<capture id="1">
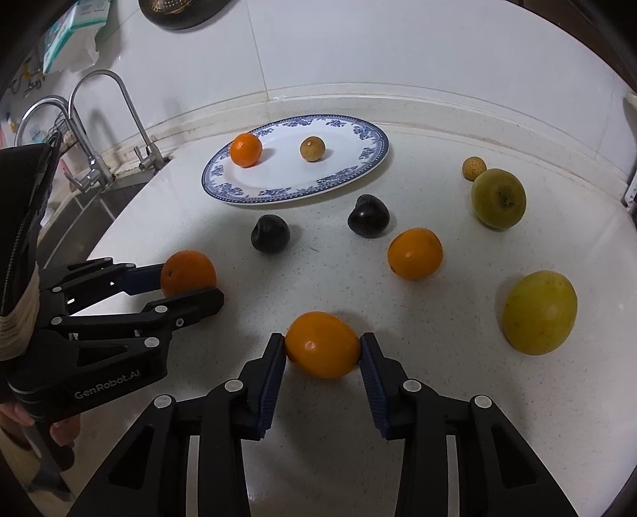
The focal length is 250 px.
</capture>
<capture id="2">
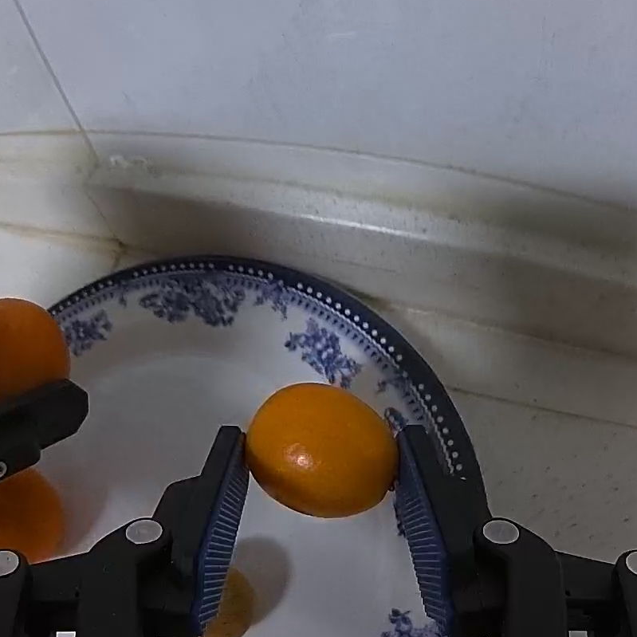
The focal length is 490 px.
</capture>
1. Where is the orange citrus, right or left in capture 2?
Left
